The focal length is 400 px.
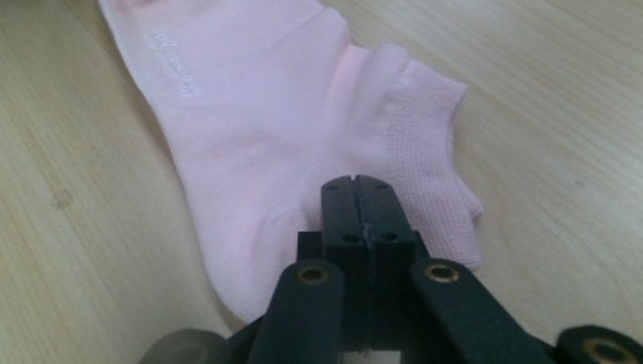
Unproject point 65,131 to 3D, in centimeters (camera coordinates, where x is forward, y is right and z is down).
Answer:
(13.1, -8.5, -1.7)

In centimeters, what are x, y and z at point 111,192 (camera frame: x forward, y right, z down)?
(11.9, -6.3, 0.3)

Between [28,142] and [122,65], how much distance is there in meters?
0.04

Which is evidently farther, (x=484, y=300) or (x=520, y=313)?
(x=520, y=313)

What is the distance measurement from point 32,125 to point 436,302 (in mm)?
139

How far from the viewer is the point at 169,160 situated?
0.12 m

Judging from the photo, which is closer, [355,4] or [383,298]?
[383,298]

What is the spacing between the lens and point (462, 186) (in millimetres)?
109

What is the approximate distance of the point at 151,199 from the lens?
0.12 metres

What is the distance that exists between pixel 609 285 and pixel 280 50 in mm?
128

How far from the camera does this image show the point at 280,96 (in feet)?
0.41

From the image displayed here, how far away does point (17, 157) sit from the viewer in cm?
12.4

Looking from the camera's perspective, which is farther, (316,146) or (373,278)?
(316,146)

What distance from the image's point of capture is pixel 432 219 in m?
0.10

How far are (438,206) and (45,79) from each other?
143 millimetres

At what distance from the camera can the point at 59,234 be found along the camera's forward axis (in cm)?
11.1

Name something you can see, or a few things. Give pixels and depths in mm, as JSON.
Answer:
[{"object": "sock", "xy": [270, 105], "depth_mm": 122}]

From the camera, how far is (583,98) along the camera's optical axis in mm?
156
